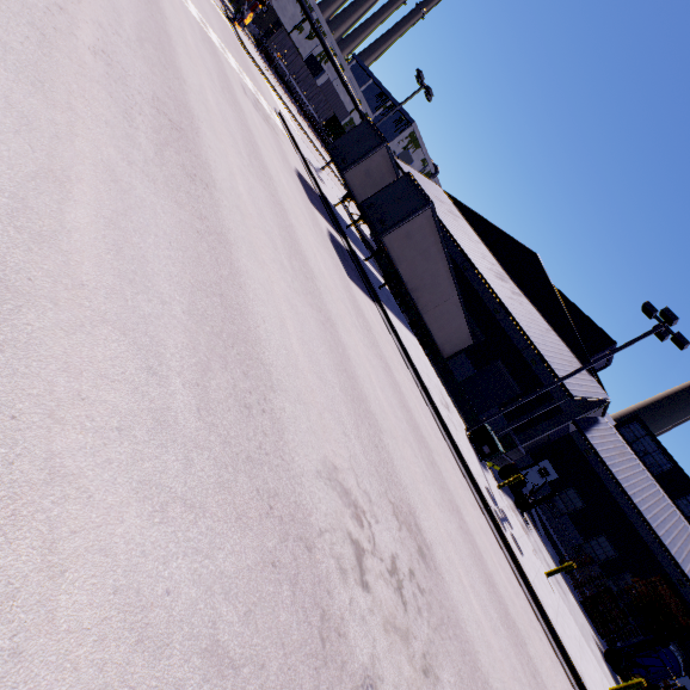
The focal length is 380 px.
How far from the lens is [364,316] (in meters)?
14.2

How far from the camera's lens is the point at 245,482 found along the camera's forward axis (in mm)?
3884

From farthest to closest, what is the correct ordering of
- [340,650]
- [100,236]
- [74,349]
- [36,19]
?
[36,19]
[100,236]
[340,650]
[74,349]

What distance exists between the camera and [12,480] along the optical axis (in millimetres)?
2271

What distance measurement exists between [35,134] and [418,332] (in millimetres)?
26285

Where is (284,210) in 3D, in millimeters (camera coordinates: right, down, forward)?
(-1932, -4348, 12665)

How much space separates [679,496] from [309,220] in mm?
32924

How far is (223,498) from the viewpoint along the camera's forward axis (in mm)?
3529

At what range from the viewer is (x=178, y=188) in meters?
6.59

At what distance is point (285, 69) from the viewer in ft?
169

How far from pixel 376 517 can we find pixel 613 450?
26436 millimetres

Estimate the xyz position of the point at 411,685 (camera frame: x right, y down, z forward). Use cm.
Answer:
(77, 394, 425)

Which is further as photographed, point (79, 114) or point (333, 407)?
point (333, 407)

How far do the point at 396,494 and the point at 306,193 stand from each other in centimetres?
1579

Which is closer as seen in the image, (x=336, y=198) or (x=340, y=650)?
(x=340, y=650)

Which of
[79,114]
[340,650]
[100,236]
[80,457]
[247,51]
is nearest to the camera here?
[80,457]

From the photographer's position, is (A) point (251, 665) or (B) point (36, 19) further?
(B) point (36, 19)

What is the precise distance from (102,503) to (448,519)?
8.24 m

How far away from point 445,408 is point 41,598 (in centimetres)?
1631

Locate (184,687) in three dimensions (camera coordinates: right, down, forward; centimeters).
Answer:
(-101, 216, 237)

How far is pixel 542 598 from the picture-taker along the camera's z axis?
11949mm

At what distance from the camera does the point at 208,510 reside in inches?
130

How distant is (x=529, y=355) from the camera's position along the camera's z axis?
89.8 ft
